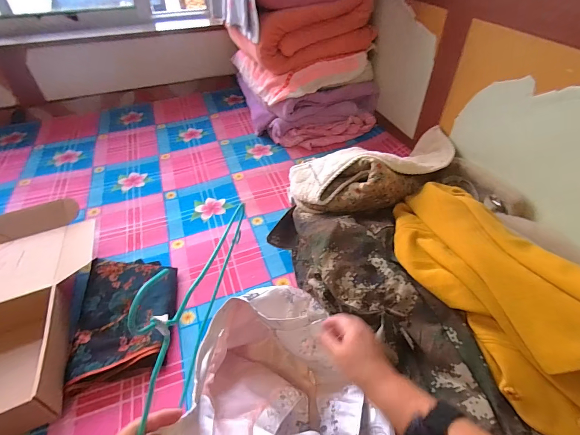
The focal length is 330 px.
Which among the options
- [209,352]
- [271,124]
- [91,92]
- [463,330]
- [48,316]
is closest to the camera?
[209,352]

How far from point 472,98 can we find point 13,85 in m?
1.710

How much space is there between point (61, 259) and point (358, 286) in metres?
0.724

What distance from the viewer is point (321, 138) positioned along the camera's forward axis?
1.271m

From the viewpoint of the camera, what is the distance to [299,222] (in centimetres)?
80.9

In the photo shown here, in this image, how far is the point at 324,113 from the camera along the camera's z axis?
1233mm

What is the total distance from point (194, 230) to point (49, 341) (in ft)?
1.427

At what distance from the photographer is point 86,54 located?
145.0 cm

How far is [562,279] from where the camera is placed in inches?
21.06

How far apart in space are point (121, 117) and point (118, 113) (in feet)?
0.080

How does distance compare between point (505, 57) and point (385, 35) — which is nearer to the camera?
point (505, 57)

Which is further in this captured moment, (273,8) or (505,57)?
(273,8)

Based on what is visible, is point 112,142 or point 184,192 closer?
point 184,192

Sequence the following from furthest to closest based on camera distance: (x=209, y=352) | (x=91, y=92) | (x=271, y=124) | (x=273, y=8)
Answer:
(x=91, y=92)
(x=271, y=124)
(x=273, y=8)
(x=209, y=352)

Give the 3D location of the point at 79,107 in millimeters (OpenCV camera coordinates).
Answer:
(-920, -480, 1478)

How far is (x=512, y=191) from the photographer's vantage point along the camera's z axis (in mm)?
783

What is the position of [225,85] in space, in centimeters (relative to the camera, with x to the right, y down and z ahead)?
(-31.5, -64.8, 162.3)

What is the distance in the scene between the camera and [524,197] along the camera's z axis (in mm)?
757

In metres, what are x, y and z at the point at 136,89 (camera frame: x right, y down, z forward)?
(-0.715, -0.600, 1.561)

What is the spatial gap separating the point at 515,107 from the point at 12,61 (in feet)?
5.747

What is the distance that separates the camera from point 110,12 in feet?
4.808

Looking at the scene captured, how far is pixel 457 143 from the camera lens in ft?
3.053

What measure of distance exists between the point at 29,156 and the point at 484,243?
60.35 inches
